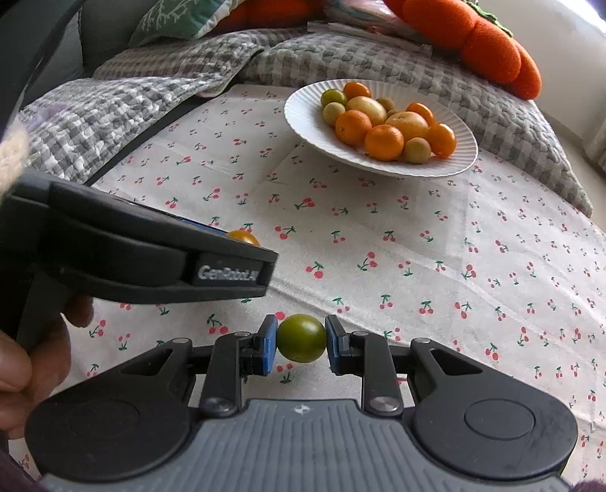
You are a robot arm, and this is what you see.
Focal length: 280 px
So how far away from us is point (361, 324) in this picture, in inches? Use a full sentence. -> From the viewpoint of this photo, point (361, 324) is 7.1 in away.
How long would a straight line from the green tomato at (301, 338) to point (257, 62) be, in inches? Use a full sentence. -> From the green tomato at (301, 338) to point (257, 62) it is 17.2 in.
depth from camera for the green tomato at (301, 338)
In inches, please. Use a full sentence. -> In camera coordinates, the green tomato at (301, 338) has a depth of 4.9 in.
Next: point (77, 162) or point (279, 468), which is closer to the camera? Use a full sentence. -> Depth-wise, of point (77, 162) and point (279, 468), the nearer is point (279, 468).
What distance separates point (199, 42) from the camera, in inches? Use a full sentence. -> The range from the camera to point (199, 42) is 15.5 in.
